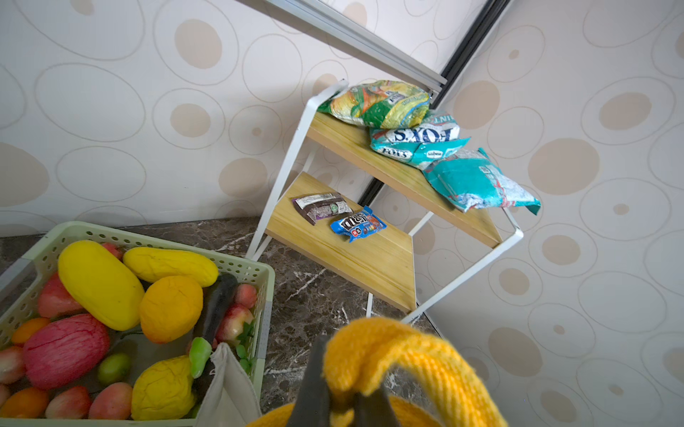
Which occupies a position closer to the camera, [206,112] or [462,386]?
[462,386]

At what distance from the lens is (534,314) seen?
526 mm

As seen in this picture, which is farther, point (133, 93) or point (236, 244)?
point (236, 244)

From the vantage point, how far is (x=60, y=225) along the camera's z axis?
1.050 ft

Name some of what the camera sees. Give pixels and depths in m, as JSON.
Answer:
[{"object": "green basket", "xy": [255, 273], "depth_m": 0.428}]

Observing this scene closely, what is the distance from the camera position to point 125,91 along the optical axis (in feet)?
1.07

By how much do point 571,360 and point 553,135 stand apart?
1.415ft

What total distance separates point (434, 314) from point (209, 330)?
0.60m

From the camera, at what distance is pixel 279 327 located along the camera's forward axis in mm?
446

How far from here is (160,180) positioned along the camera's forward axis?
439mm

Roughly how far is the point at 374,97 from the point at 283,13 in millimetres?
201

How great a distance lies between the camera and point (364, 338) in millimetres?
76

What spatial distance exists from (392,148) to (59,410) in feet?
1.47

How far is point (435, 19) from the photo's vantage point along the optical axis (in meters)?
0.50

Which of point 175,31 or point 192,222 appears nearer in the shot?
point 175,31

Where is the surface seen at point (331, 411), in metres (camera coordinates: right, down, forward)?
(-0.002, 0.051, 0.066)

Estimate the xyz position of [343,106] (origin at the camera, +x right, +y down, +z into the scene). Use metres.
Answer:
(0.007, -0.127, 0.302)

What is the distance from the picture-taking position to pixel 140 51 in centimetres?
30.7
